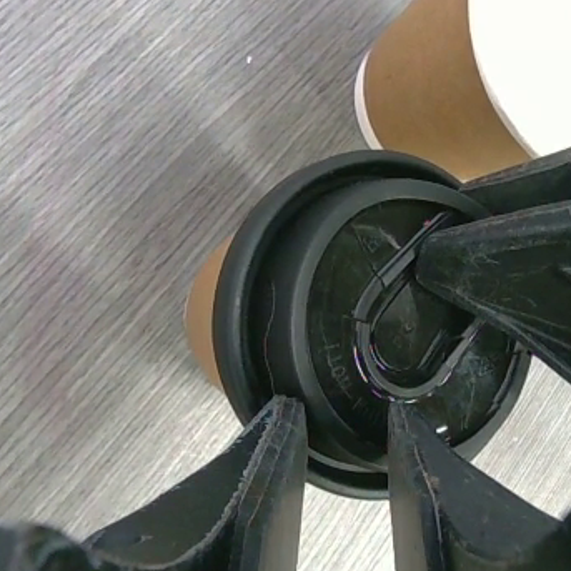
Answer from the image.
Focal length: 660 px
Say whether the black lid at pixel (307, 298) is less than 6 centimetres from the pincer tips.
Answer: Yes
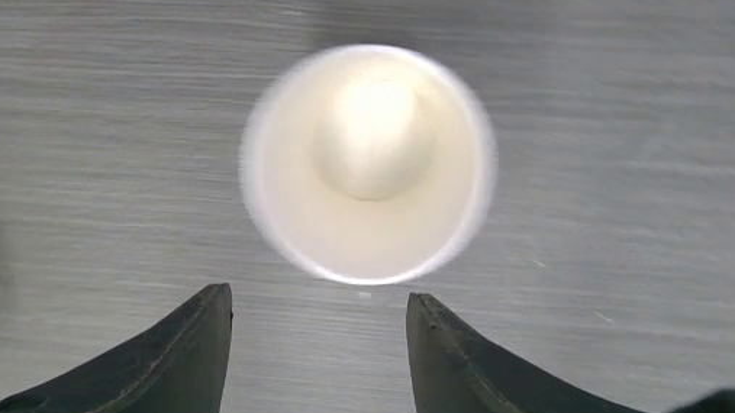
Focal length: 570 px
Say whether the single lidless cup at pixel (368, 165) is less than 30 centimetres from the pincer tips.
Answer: Yes
